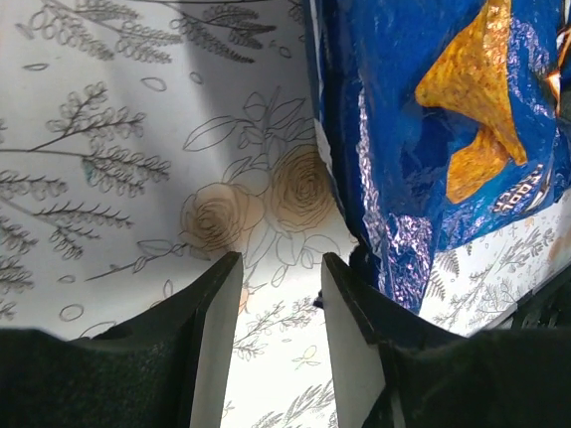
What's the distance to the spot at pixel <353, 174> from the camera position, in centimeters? 10.6
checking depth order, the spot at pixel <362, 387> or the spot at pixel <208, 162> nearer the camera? spot at pixel <362, 387>
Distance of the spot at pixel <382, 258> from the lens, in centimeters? 11.9
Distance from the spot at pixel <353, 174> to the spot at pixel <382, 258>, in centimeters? 3.0
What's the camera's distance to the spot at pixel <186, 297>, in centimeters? 9.7
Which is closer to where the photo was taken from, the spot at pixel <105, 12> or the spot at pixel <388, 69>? spot at pixel <105, 12>
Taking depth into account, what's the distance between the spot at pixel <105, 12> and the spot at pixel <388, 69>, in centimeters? 8.3
